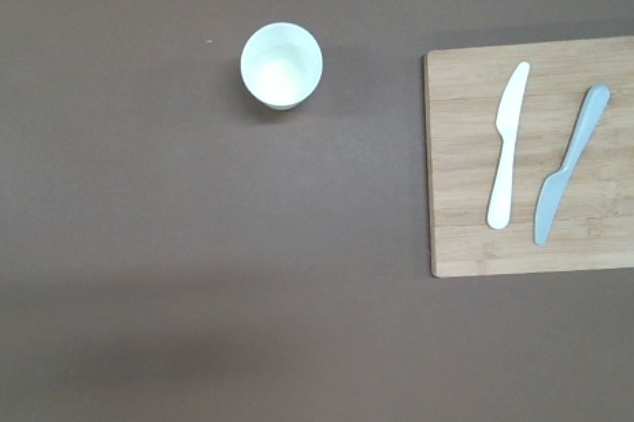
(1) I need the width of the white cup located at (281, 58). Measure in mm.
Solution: About 78 millimetres.
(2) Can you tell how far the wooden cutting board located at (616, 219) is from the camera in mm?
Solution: About 555 millimetres.
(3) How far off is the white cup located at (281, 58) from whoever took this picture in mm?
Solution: About 526 millimetres.
